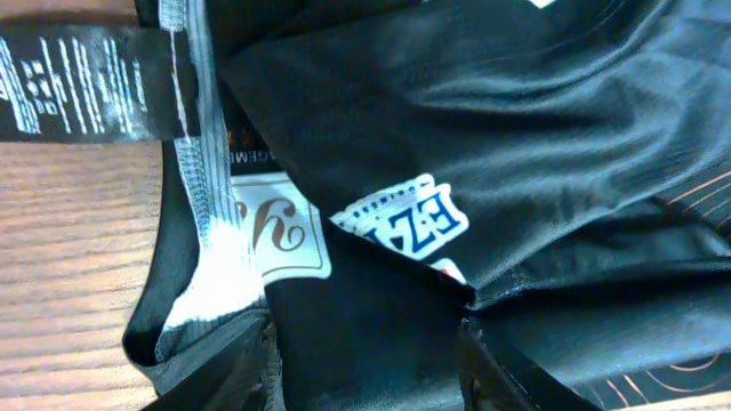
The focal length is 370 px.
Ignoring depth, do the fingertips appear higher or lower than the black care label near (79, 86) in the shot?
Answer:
lower
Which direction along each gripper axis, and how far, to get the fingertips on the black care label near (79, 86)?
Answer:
left 7.8 cm, up 5.7 cm, forward 3.3 cm
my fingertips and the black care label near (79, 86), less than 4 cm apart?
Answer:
no
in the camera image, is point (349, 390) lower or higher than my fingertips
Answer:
lower
